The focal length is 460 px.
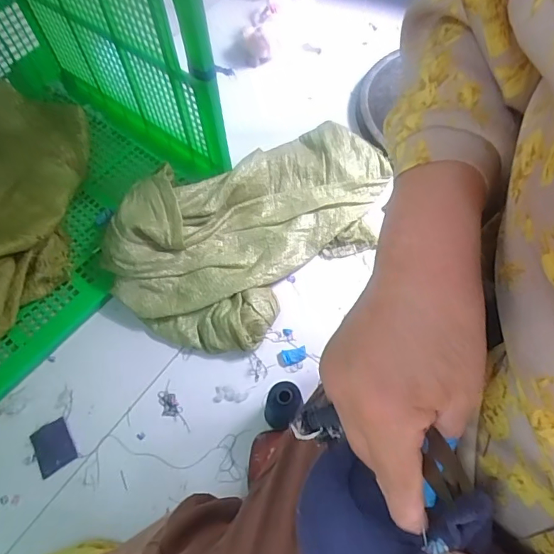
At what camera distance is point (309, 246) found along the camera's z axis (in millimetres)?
907

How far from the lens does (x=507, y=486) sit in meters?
0.26

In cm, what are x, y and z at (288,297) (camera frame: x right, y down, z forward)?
(2.1, 3.9, 88.4)

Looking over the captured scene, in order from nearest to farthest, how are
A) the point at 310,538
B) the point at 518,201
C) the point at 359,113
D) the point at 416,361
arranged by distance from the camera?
the point at 416,361
the point at 518,201
the point at 310,538
the point at 359,113

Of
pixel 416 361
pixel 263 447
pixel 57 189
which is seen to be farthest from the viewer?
pixel 57 189

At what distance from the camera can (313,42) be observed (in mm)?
1206

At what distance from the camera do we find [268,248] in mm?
897

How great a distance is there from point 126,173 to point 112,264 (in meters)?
0.29

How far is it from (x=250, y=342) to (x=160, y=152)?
514 mm

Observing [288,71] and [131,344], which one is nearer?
[131,344]

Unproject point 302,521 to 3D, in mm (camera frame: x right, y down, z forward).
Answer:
(14, 138, 260)

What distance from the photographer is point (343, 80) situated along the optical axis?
1.27 meters

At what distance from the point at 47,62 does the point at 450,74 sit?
1086 millimetres

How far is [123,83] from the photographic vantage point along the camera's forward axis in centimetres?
95.0

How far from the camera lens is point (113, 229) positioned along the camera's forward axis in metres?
0.84

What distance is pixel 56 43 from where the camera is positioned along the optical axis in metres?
1.01

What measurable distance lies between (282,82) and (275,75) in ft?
0.10

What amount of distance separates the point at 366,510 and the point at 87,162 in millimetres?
962

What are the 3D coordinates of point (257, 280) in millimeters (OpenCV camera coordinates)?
(-36, 6, 855)

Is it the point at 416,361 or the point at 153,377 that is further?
the point at 153,377

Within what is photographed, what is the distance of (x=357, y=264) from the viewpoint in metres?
0.93

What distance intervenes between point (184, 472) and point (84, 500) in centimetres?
16.4
